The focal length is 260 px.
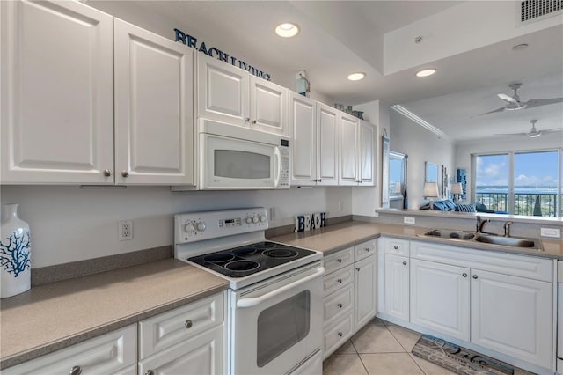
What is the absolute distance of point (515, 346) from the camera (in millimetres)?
1938

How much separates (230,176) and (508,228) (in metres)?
2.49

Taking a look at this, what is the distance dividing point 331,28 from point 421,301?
7.75ft

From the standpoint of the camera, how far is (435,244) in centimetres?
227

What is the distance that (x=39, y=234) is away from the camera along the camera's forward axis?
1238 millimetres

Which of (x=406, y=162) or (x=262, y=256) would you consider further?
(x=406, y=162)

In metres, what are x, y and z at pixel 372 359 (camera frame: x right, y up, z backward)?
(0.72, -1.36, -2.09)

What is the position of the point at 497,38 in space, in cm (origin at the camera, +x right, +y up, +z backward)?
(155, 107, -190)

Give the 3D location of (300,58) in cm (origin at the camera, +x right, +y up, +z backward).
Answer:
(16, 106, -218)

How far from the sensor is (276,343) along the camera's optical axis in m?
1.50

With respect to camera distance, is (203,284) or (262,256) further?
(262,256)

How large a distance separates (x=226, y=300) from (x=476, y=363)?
81.3 inches

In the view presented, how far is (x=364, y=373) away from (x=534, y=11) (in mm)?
2751

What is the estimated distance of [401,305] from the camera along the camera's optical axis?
248cm

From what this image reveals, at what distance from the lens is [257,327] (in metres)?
1.36

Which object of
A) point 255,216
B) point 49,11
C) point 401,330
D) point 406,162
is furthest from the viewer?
point 406,162

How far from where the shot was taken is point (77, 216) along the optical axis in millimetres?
1349

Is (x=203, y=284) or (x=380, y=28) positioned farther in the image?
(x=380, y=28)

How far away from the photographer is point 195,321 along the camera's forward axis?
1.18 m

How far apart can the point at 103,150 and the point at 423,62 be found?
8.04 ft

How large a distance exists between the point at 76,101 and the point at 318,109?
5.84 ft

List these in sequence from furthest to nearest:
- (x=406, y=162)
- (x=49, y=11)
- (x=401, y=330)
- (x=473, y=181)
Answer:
(x=473, y=181) → (x=406, y=162) → (x=401, y=330) → (x=49, y=11)

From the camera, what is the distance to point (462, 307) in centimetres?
215
